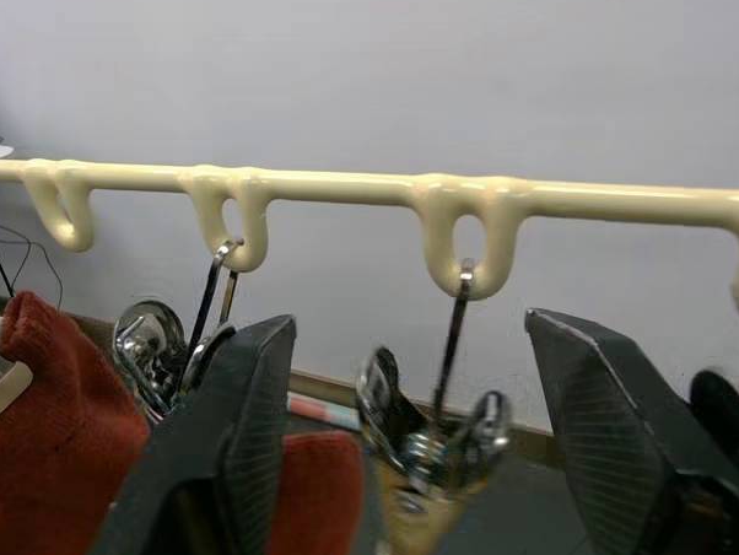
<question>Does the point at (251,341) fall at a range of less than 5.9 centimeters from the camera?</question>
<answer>Nope.</answer>
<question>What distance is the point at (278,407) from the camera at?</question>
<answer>I'd estimate 8.5 centimeters.</answer>
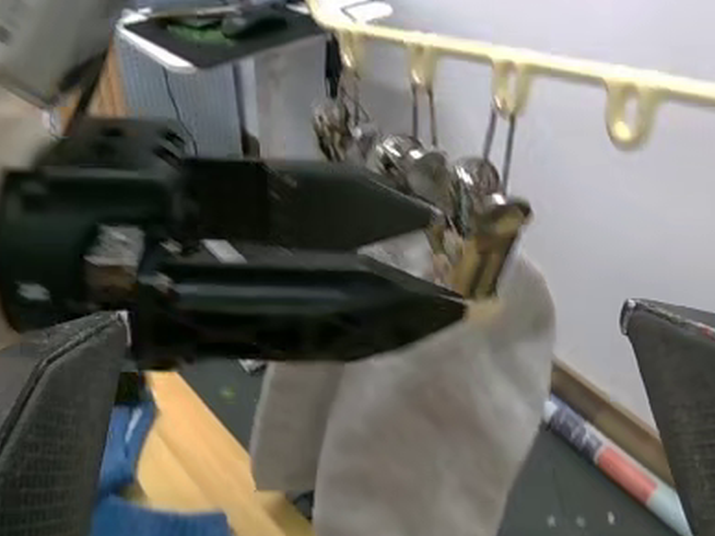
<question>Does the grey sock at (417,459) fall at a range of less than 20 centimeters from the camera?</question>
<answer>Nope.</answer>
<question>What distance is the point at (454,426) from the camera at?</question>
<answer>I'd estimate 27.8 centimeters.</answer>
